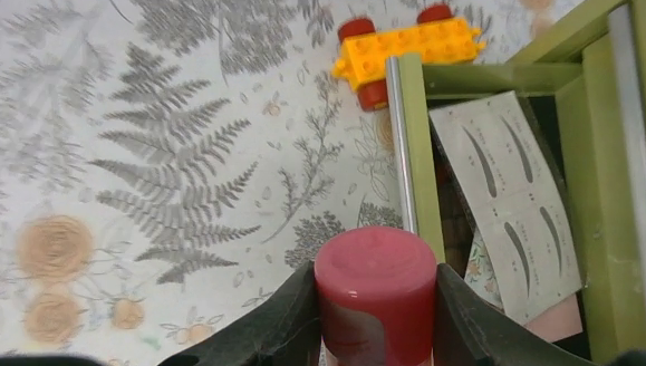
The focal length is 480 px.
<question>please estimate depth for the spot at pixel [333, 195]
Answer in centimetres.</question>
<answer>34.0 cm.</answer>
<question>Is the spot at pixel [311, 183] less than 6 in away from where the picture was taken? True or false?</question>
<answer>False.</answer>
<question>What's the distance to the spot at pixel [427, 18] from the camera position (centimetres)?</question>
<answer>I'd say 35.5 cm.</answer>
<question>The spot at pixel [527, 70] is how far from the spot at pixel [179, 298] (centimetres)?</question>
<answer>approx 27.2 cm</answer>
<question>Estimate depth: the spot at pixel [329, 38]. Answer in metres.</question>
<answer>The depth is 0.361 m.</answer>
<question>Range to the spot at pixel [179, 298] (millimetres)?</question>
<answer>Estimated at 310 mm.</answer>
